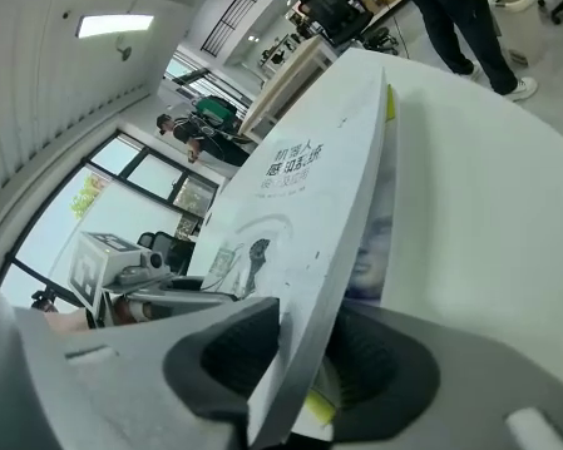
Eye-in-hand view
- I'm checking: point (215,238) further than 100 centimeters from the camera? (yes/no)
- no
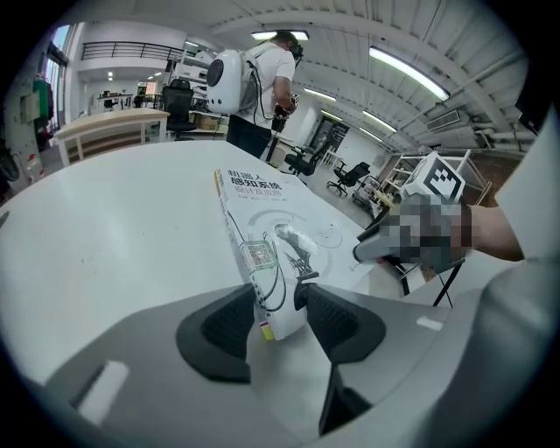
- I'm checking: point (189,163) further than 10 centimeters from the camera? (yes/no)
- yes
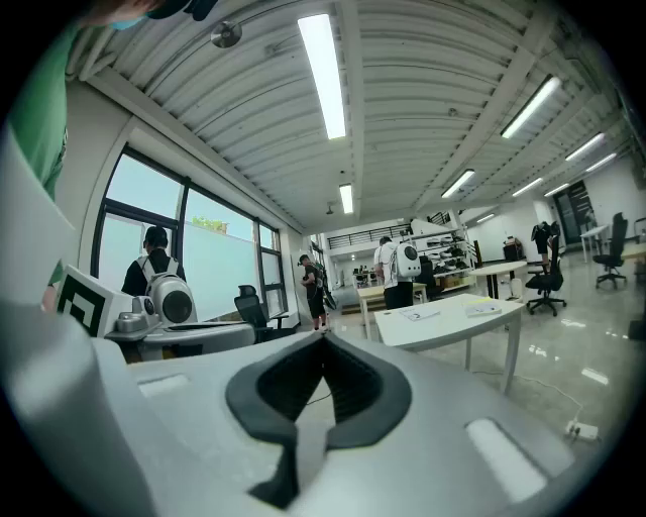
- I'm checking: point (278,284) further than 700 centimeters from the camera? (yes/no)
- no
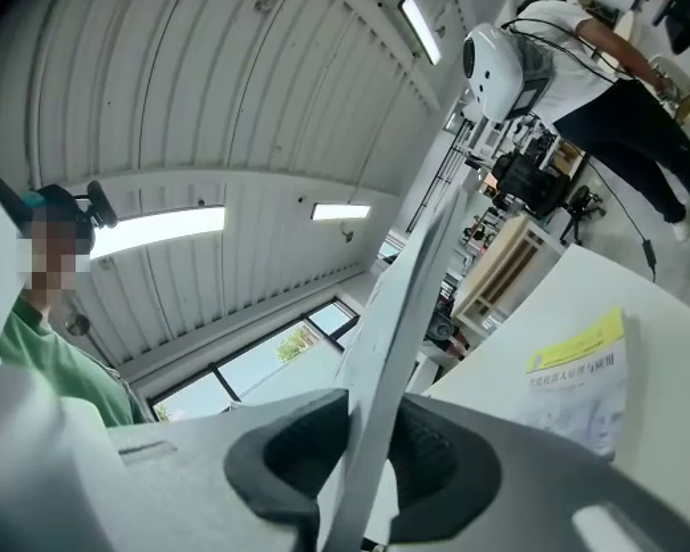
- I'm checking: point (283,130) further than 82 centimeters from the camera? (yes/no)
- yes
